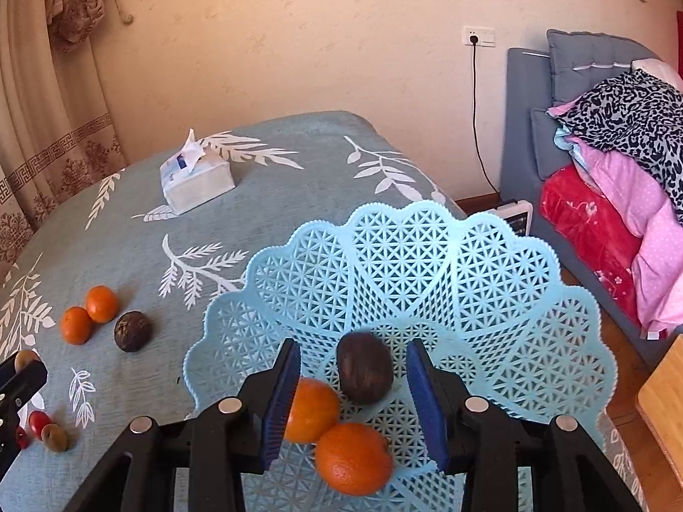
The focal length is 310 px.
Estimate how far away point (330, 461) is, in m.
0.117
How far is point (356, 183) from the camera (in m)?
0.347
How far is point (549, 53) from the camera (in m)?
0.886
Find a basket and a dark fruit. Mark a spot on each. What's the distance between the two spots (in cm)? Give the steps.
Basket: at (504, 292), depth: about 17.4 cm
Dark fruit: at (364, 368), depth: about 15.6 cm
Offset across the image: about 9.6 cm
Depth offset = 17.4 - 15.6 = 1.8 cm
Straight-line distance = sqrt(offset across the image^2 + depth offset^2) = sqrt(9.6^2 + 1.8^2) = 9.8 cm
